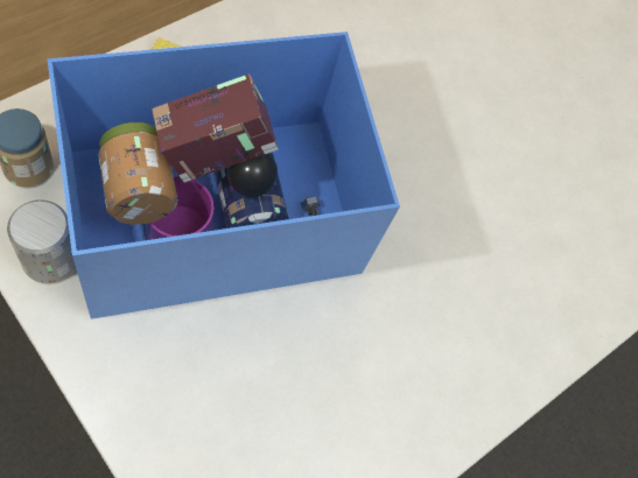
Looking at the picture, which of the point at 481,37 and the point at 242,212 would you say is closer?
the point at 242,212

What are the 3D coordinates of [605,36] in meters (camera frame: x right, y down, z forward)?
(0.508, -0.358, 1.437)

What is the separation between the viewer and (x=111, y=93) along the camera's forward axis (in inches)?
42.11

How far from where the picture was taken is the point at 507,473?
2.014 meters

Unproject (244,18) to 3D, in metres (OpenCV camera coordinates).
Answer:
(-0.122, -0.360, 1.327)

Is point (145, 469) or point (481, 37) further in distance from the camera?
point (481, 37)

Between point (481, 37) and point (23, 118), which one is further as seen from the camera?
point (481, 37)

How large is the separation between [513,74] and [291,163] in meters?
0.430

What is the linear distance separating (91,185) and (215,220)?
0.596 ft

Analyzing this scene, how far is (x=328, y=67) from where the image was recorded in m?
1.130

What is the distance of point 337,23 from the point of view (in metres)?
1.352

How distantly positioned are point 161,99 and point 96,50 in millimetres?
688

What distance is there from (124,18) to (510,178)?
34.85 inches

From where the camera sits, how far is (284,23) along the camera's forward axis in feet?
4.379

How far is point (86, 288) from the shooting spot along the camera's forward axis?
0.984 meters

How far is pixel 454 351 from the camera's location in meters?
1.150

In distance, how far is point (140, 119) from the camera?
1142 millimetres
